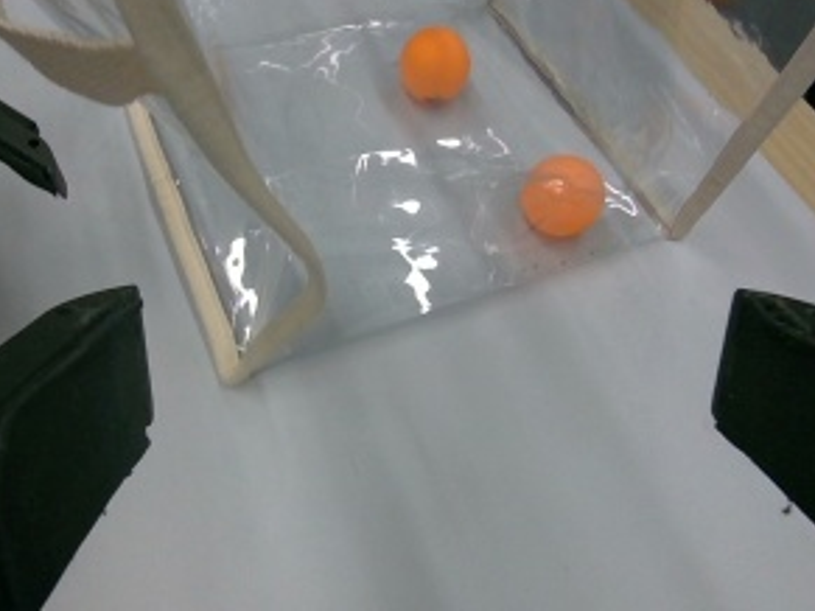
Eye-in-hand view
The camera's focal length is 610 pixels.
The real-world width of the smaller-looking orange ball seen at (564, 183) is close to 40 millimeters.
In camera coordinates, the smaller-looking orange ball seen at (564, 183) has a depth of 298 millimeters.
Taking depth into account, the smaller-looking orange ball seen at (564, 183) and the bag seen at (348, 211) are 108 millimeters apart.
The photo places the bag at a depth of 310 millimeters.
